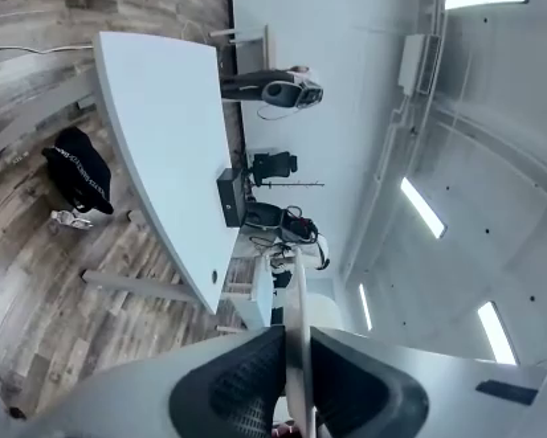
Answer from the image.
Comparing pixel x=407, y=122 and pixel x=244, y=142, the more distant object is pixel x=244, y=142.
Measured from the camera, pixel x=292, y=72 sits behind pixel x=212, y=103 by 1.33 m.
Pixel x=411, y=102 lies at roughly 2.55 m from the camera.
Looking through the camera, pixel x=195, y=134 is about 0.61 m away.
